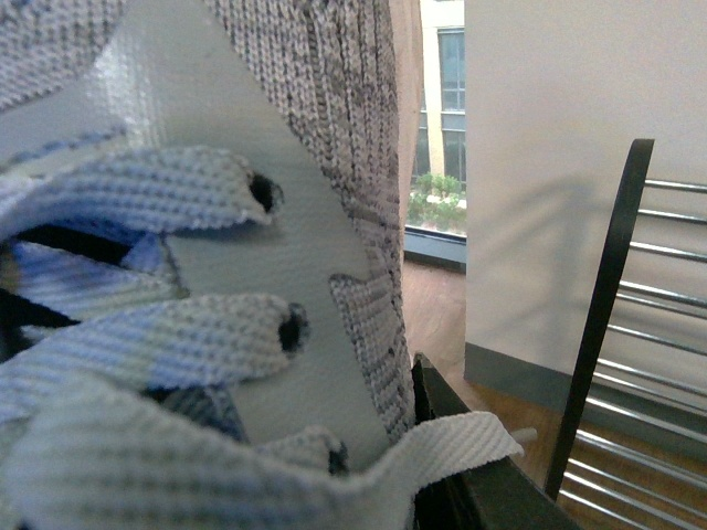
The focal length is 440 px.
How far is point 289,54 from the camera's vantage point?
0.207 ft

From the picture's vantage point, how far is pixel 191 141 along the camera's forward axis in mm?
57

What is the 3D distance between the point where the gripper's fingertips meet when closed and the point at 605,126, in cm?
45.4

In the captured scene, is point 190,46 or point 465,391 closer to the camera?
point 190,46

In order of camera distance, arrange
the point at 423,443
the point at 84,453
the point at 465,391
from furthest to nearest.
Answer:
the point at 465,391, the point at 423,443, the point at 84,453

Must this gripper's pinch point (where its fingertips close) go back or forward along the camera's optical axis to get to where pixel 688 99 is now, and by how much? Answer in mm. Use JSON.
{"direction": "forward", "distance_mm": 290}

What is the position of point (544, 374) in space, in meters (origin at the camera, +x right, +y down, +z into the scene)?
(0.288, 0.156, 0.663)

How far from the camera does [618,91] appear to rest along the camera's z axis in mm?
424

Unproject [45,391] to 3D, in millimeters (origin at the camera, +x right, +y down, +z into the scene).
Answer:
(-36, 14, 51)

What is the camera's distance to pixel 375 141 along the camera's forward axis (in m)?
0.076

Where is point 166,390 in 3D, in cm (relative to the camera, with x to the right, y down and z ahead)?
(-2.3, 1.4, 5.3)

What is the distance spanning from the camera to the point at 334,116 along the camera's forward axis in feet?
0.223

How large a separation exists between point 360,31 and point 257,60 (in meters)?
0.020

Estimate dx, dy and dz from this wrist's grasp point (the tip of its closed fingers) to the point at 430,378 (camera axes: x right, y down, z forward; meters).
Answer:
(0.006, 0.000, -0.014)

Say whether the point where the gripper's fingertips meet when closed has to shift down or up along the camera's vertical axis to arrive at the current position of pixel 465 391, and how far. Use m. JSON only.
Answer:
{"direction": "down", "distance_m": 0.178}

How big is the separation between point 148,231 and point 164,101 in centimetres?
1.7

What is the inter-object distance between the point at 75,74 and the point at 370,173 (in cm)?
4.3

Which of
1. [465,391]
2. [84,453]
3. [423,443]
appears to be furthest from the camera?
[465,391]

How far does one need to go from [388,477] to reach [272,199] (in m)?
0.042

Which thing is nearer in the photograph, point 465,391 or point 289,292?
point 289,292

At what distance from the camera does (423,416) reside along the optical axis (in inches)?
3.04

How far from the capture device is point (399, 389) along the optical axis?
0.074m

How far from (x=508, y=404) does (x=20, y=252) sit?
29.00 inches

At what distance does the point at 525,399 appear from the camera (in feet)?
2.305

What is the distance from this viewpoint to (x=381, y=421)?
70 mm
